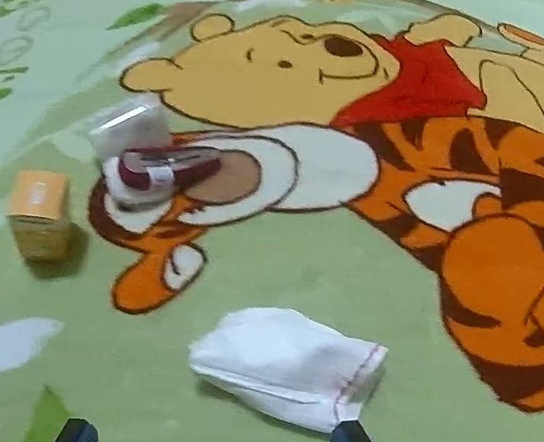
The spot at column 175, row 106 appears at a camera distance of 20.7 inches.
The 3D distance between the spot at column 298, row 219 and the spot at column 328, row 306 comes to 3.6 inches.
Looking at the spot at column 63, row 134 and the spot at column 328, row 306, what sits nearer the lens is the spot at column 328, row 306.
The spot at column 298, row 219 is at a depth of 16.4 inches.
The spot at column 367, row 28 appears at a camera distance of 25.1 inches.
Going straight from the spot at column 367, row 28 to the spot at column 63, row 134 covers 17.7 inches.
The segment joining the spot at column 423, row 104 and the spot at column 175, row 106 has a length of 11.5 inches.
From the viewpoint of this photo, the spot at column 423, row 104 is 20.6 inches away.
